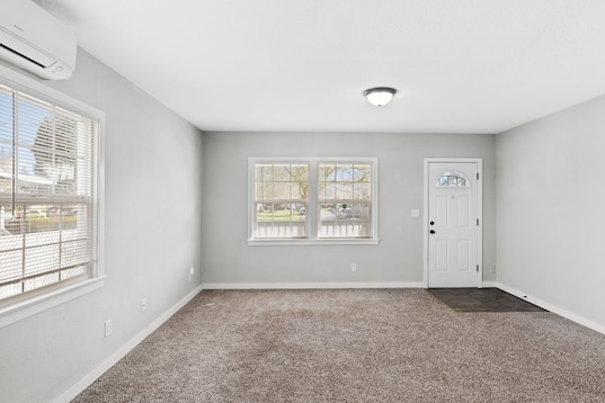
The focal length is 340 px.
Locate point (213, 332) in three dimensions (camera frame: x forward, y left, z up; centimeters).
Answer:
(352, 92, -137)

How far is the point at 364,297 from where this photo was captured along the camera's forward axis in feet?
15.5

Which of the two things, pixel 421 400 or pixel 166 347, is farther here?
pixel 166 347

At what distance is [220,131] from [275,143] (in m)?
0.87

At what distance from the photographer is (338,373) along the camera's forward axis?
263cm

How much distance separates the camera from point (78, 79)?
2.46 m

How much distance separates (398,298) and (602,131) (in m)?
3.03

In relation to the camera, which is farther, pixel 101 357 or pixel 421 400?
pixel 101 357

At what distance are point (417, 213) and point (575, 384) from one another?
3115 mm

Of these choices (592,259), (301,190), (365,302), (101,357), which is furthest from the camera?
(301,190)

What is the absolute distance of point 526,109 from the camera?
392cm

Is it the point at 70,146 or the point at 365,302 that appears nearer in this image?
the point at 70,146

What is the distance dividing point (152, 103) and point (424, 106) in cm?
299

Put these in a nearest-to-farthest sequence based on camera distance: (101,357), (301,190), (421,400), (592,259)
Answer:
(421,400) → (101,357) → (592,259) → (301,190)

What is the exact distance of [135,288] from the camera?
3239mm

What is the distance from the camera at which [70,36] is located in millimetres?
2103

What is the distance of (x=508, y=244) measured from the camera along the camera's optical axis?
16.3ft

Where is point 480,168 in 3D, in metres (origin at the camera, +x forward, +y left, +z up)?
(5.27, -2.85, 0.53)

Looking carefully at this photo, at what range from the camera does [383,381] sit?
2.50 metres

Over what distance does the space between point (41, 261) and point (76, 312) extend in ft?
1.61

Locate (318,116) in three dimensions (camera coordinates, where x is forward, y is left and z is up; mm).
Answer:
(4353, -211, 1096)

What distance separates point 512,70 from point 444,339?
2.54m

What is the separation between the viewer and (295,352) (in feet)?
9.88
